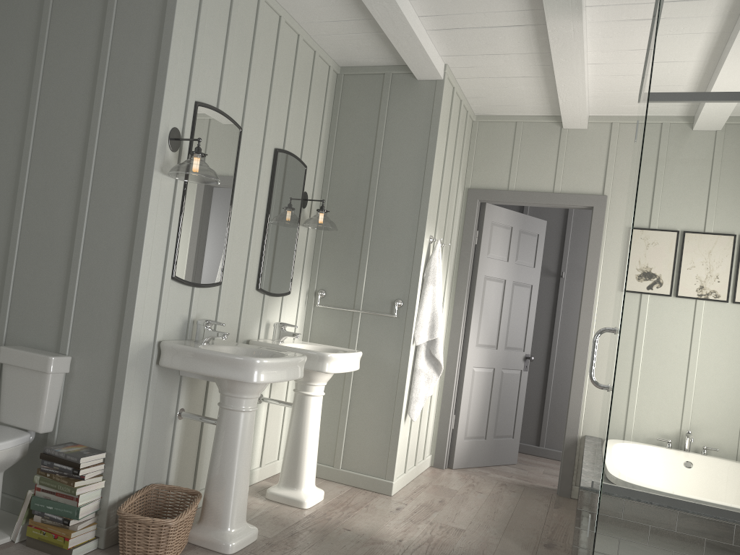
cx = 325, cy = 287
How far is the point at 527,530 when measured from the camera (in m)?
3.74

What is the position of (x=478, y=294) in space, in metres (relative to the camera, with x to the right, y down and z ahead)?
(1.21, 0.05, 5.02)

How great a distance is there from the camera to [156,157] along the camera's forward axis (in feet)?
9.06

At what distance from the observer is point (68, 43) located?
3.02 metres

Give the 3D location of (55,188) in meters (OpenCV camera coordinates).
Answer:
(-1.26, -0.46, 2.99)

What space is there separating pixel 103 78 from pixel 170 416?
1.60m

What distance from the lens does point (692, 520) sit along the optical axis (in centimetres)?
182

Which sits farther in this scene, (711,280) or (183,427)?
(183,427)

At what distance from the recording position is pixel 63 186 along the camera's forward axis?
2.97 metres

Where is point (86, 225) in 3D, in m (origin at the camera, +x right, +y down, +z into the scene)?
(-1.08, -0.28, 2.90)

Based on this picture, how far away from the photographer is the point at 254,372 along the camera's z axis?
2.72 metres

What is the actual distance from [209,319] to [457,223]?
2.52 m

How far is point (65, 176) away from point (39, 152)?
22 centimetres

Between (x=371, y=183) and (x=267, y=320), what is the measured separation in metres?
1.17

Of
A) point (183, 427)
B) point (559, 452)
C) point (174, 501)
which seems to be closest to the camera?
point (174, 501)

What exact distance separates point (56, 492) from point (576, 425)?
3.51 metres

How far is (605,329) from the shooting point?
2.29m

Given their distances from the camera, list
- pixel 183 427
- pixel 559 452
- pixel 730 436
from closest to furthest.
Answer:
pixel 730 436 < pixel 183 427 < pixel 559 452

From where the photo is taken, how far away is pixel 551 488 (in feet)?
15.7

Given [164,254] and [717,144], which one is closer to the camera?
[717,144]

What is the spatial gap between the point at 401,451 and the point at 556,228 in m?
2.95

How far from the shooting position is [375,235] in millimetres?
4223

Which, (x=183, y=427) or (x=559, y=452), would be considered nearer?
(x=183, y=427)
